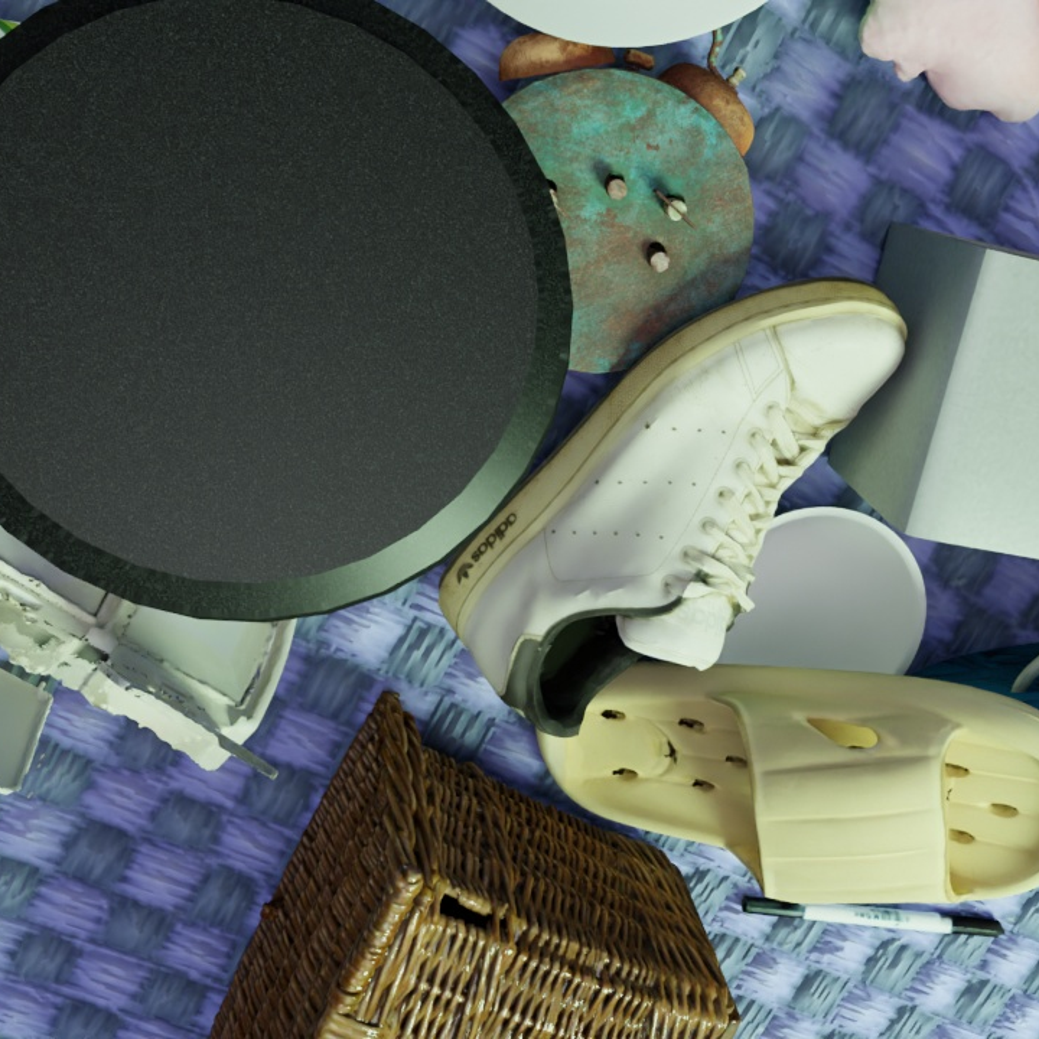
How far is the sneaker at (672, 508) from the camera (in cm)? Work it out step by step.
Edges: (887, 298), (504, 702)
True size across the view ≈ 23.1 cm
Size in the image = √((887 − 504)² + (702 − 298)²) = 557 px
Focal length ≈ 1320 px
Depth = focal length × true size / size in the image = 1320 × 23.1 / 557 = 54.7 cm
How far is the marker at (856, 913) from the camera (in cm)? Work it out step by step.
Edges: (741, 905), (1002, 928)
True size across the view ≈ 14.1 cm
Size in the image = √((1002 − 741)² + (928 − 905)²) = 262 px
Depth = focal length × true size / size in the image = 1320 × 14.1 / 262 = 71.0 cm
